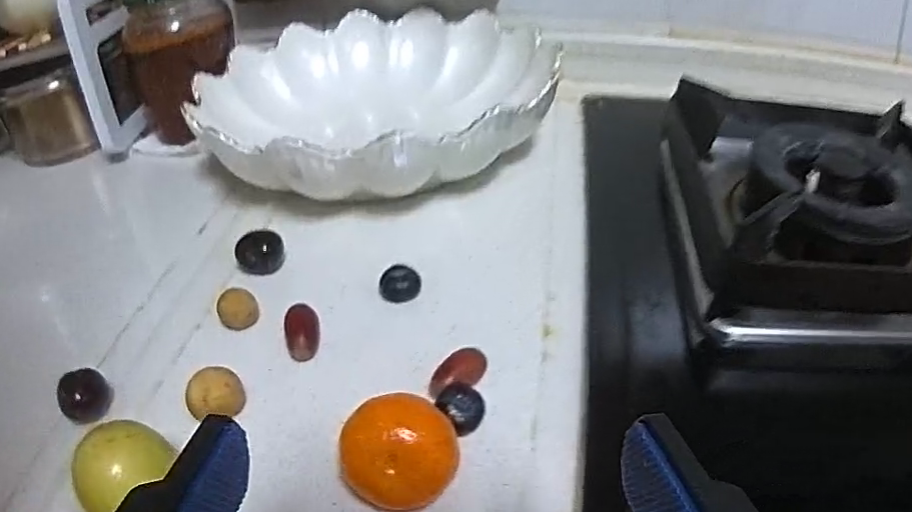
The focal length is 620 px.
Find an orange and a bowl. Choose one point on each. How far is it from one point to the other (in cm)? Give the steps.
Orange: at (395, 446), depth ≈ 21.1 cm
Bowl: at (367, 107), depth ≈ 51.8 cm
Difference in the image plane ≈ 19.7 cm
Depth difference = 51.8 − 21.1 = 30.7 cm
Straight-line distance = √(difference in the image plane² + depth difference²) = √(19.7² + 30.7²) = 36.5 cm
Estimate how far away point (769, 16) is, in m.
0.487
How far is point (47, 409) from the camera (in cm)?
27.5
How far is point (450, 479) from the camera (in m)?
0.218
